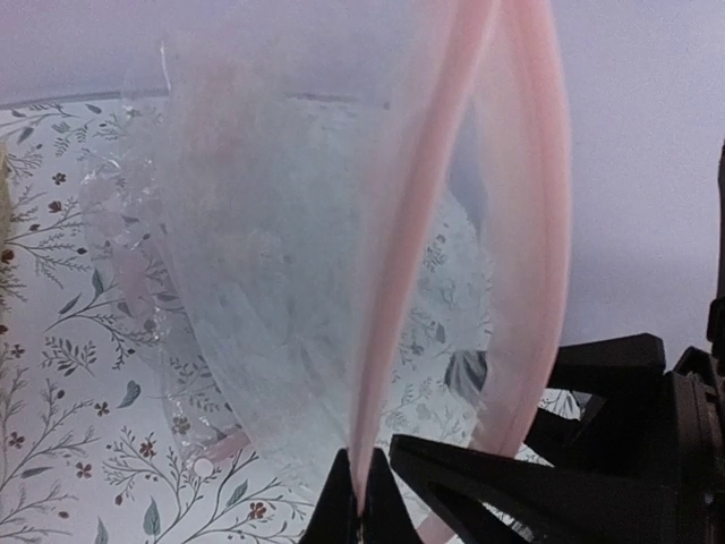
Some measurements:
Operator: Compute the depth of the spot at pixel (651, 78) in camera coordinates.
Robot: 16 inches
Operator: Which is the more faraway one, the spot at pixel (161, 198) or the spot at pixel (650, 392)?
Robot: The spot at pixel (161, 198)
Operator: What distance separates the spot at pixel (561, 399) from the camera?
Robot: 21 inches
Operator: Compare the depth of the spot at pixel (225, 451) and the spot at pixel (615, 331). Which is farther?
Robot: The spot at pixel (615, 331)
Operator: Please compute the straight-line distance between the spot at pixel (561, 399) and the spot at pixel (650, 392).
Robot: 20 inches
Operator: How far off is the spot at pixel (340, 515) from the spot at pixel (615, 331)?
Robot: 25 inches
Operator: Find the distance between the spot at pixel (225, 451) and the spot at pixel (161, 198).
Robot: 10 inches
